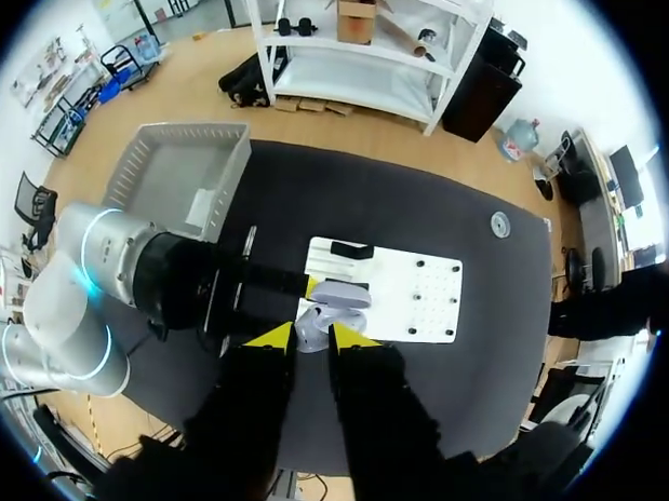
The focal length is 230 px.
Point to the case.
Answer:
[338, 295]

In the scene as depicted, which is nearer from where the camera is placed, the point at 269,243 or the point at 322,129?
the point at 269,243

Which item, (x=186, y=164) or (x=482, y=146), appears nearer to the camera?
(x=186, y=164)

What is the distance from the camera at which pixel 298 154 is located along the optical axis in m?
0.439

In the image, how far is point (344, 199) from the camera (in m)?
0.422

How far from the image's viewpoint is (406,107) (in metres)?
1.256

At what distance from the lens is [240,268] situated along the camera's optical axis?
18.3 cm

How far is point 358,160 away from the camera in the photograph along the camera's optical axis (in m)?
0.446

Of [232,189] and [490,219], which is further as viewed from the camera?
[490,219]

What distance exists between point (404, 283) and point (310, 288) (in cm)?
24.7

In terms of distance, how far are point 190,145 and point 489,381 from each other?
0.880 metres

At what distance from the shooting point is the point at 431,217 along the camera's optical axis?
0.428 metres

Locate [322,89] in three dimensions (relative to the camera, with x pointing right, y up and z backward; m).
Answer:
(-0.062, 1.077, -1.248)

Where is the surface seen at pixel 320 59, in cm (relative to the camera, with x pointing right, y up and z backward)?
(-8.2, 150.0, -133.4)

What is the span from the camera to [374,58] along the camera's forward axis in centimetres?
128.8

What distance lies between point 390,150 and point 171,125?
1.257 m

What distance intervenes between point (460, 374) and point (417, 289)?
211 mm

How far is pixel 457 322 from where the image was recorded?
0.383 metres
